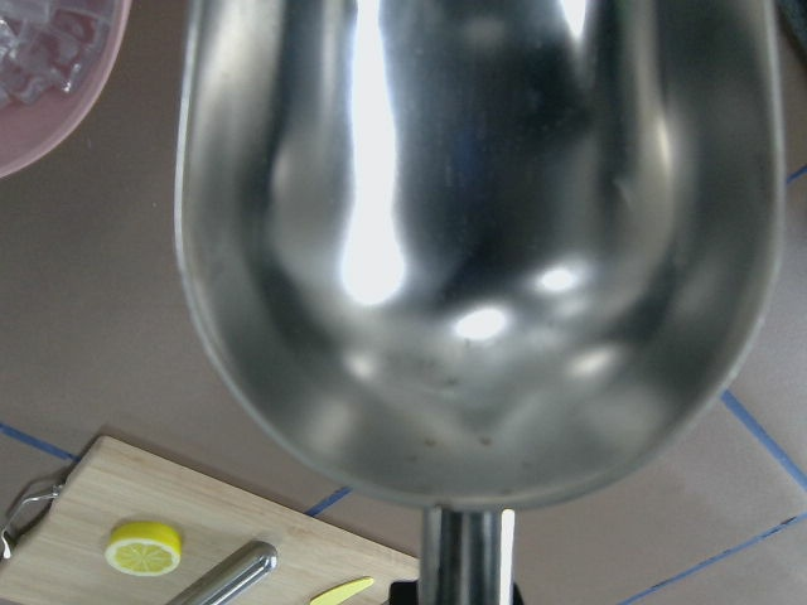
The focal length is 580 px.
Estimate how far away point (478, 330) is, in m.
0.12
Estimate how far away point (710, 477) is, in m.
0.55
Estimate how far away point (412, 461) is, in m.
0.11
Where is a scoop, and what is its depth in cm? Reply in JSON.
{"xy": [477, 227], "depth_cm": 12.6}
